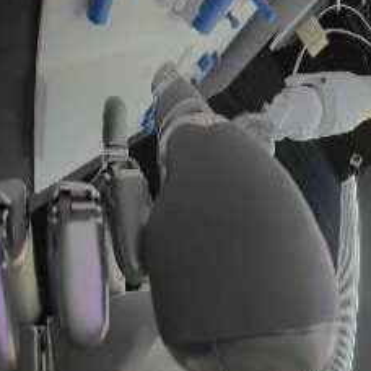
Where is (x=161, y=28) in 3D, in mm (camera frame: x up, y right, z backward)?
(132, -23, -206)

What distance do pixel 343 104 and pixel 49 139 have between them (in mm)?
528

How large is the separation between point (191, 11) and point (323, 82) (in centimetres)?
35.1

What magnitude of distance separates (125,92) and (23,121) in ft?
0.438

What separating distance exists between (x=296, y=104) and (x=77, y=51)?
395 millimetres

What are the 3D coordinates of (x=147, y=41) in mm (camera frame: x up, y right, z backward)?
(120, -38, -206)

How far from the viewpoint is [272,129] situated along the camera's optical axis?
40.1 centimetres

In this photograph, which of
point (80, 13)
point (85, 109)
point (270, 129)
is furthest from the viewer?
point (270, 129)

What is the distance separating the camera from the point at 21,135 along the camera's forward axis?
174 millimetres

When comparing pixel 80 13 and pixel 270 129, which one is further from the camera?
pixel 270 129

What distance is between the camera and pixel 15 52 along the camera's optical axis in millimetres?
104

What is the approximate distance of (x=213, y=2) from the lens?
0.181 m

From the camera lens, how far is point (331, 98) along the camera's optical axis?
1.278 feet

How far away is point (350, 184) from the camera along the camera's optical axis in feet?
8.397

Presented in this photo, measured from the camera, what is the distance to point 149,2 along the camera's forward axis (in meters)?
0.160

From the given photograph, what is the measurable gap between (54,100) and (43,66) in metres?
0.044

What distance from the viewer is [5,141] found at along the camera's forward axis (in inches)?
6.23

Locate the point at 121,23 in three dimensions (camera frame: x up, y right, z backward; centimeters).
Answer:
(10.8, -5.2, -15.7)

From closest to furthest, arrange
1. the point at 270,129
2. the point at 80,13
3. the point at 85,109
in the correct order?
1. the point at 80,13
2. the point at 85,109
3. the point at 270,129

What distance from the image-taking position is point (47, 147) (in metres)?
0.220

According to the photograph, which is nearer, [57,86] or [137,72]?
[57,86]

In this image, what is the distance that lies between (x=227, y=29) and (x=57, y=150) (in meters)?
0.302

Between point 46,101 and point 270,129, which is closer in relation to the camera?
point 46,101
